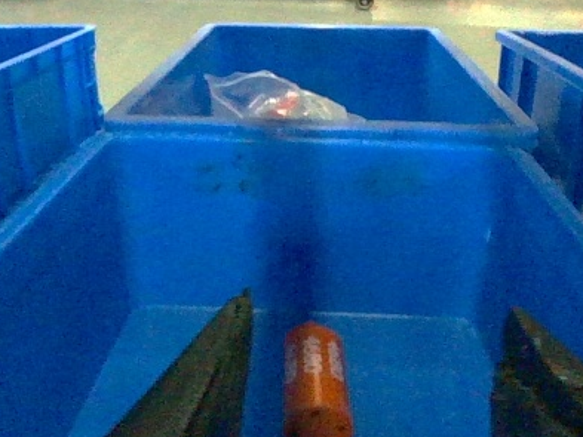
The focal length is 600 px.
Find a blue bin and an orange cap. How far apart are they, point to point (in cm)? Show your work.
Blue bin: at (350, 264), depth ≈ 48.5 cm
Orange cap: at (318, 427), depth ≈ 36.4 cm
Offset across the image ≈ 8.9 cm
Depth offset = 48.5 − 36.4 = 12.1 cm
Straight-line distance = √(offset across the image² + depth offset²) = √(8.9² + 12.1²) = 15.0 cm
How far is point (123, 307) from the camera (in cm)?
47.9
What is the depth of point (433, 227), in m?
0.47
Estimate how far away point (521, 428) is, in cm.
8.3
